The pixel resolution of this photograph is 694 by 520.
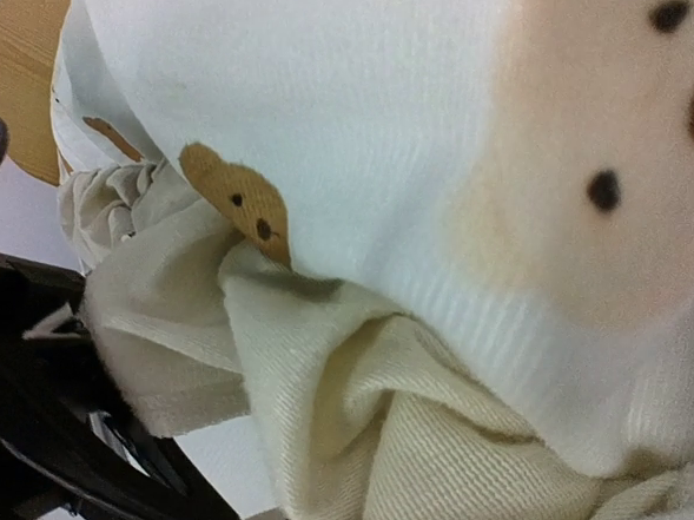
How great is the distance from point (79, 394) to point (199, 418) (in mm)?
49

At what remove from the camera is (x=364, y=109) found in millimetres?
51

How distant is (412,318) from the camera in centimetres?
6.2

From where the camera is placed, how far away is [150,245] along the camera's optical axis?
0.096 metres

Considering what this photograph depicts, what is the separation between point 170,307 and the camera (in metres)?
0.089

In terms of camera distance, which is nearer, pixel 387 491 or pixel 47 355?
pixel 387 491

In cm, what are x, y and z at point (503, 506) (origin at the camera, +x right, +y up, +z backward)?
(2.2, -3.5, -4.7)

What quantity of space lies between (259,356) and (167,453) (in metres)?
0.066

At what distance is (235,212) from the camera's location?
0.285ft

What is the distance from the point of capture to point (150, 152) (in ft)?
0.553

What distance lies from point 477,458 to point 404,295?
26 millimetres

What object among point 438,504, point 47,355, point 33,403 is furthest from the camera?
point 47,355

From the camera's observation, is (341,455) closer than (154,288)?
Yes

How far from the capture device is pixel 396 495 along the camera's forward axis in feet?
0.177

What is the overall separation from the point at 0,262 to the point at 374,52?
12.0 centimetres

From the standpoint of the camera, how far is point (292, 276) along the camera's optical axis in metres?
0.086

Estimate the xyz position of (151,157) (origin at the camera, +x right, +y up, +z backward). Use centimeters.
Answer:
(-9.3, 4.9, -17.3)

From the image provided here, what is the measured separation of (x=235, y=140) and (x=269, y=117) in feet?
0.041

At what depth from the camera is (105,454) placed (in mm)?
83

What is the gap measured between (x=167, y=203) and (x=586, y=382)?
0.122 m

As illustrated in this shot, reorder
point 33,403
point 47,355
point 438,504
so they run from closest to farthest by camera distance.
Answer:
point 438,504
point 33,403
point 47,355

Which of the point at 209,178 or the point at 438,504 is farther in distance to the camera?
the point at 209,178

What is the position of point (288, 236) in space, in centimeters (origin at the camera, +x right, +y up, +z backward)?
(-1.1, 0.5, -7.8)
